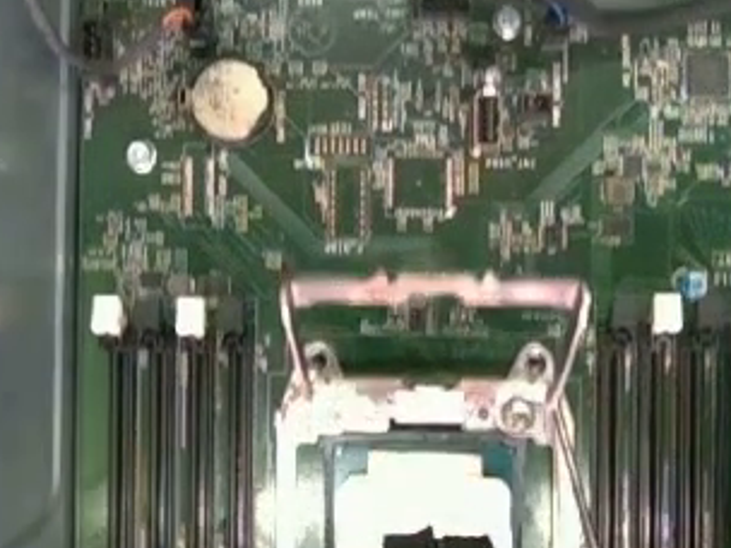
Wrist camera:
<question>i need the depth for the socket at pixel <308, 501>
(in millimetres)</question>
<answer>249 millimeters.</answer>
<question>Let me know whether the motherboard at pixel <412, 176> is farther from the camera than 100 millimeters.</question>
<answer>Yes.</answer>
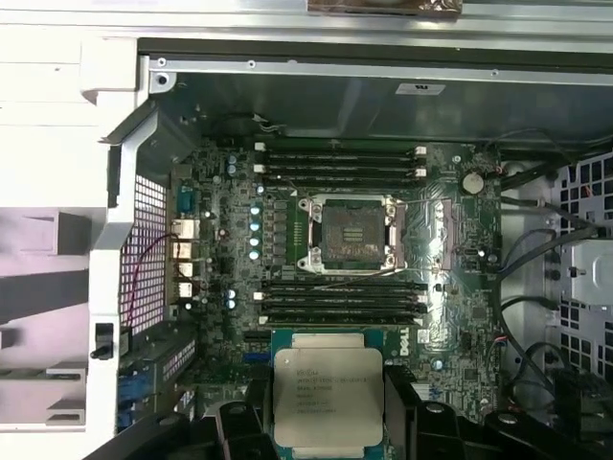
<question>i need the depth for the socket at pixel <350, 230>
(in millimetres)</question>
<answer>357 millimeters.</answer>
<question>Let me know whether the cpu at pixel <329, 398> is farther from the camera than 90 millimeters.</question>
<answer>Yes.</answer>
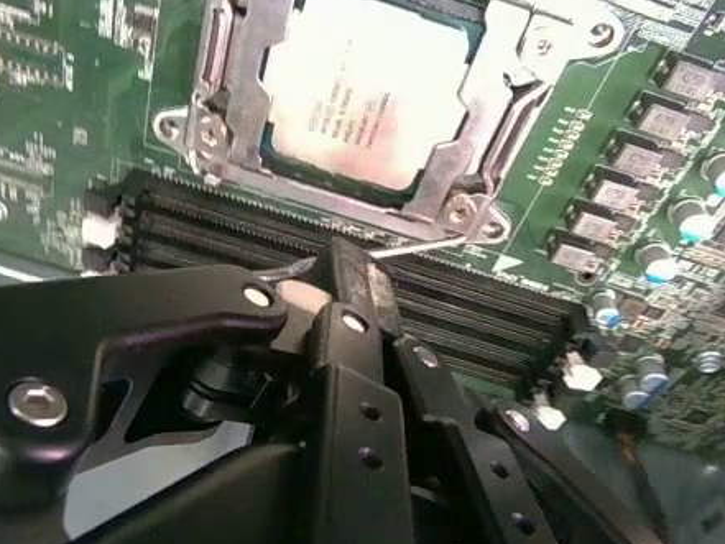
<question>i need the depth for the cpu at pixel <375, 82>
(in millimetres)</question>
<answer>160 millimeters.</answer>
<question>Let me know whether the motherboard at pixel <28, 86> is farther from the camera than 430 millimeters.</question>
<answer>No.</answer>
